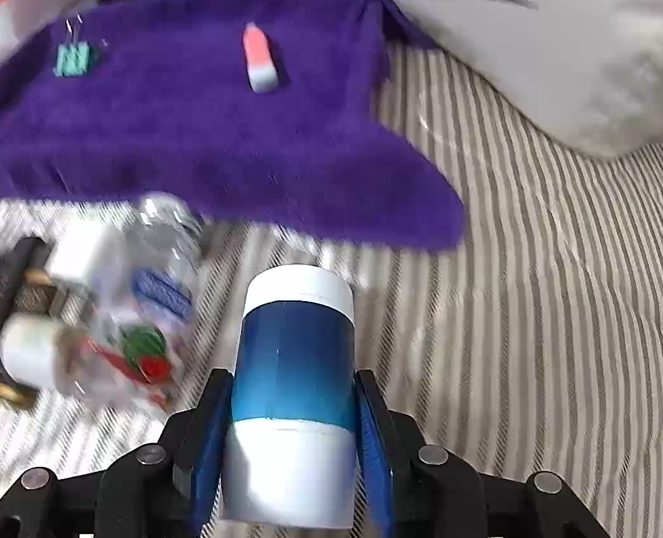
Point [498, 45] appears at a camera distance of 190 millimetres.
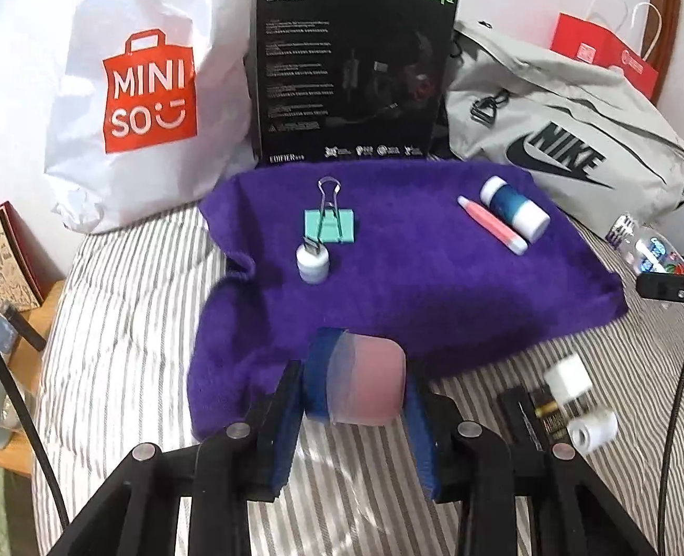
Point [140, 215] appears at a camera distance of 279 millimetres.
